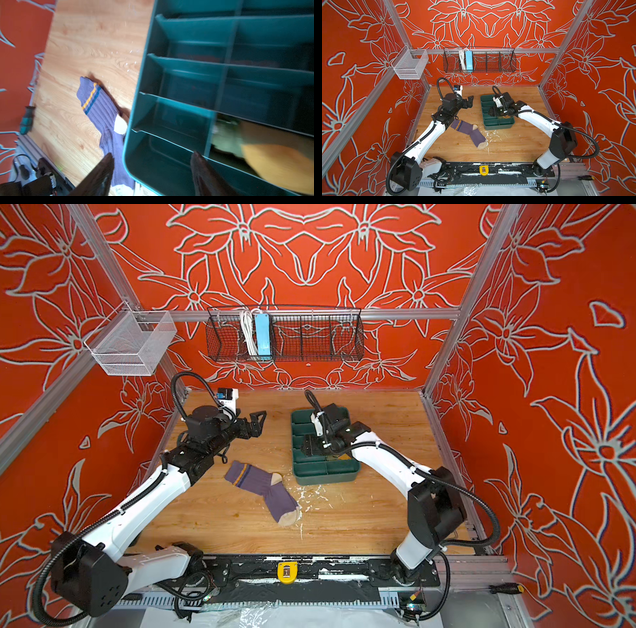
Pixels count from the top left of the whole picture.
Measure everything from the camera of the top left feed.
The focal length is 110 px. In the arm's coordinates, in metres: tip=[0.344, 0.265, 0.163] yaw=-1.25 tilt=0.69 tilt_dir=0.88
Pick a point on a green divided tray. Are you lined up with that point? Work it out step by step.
Green divided tray: at (135, 110)
Going straight down, the gripper lands at: (180, 128)
Error right in the image: about -0.057 m
Error up in the image: about 0.036 m
Image right, in the arm's axes = (cos(yaw), sin(yaw)) = (cos(-1.25), sin(-1.25)) = (0.315, -0.949)
Image up, in the arm's axes = (-sin(yaw), cos(yaw)) = (0.949, 0.315)
Move = error right * image right + error up * image up = -0.057 * (0.315, -0.949) + 0.036 * (0.949, 0.315) = (0.016, 0.065) m
Goal = tip + move = (0.344, 0.265) + (0.016, 0.065) = (0.360, 0.330) m
Length of the move = sqrt(0.016^2 + 0.065^2) = 0.067 m
Lined up (within 0.02 m)? 0.067 >= 0.02, so no
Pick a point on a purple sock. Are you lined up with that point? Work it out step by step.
Purple sock: at (100, 108)
Going straight down, the gripper lands at: (180, 128)
Error right in the image: about -0.213 m
Error up in the image: about 0.037 m
Image right, in the arm's axes = (cos(yaw), sin(yaw)) = (cos(-1.25), sin(-1.25)) = (0.315, -0.949)
Image up, in the arm's axes = (-sin(yaw), cos(yaw)) = (0.949, 0.315)
Move = error right * image right + error up * image up = -0.213 * (0.315, -0.949) + 0.037 * (0.949, 0.315) = (-0.032, 0.214) m
Goal = tip + move = (0.344, 0.265) + (-0.032, 0.214) = (0.312, 0.479) m
Length of the move = sqrt((-0.032)^2 + 0.214^2) = 0.216 m
Lined up (within 0.02 m)? 0.216 >= 0.02, so no
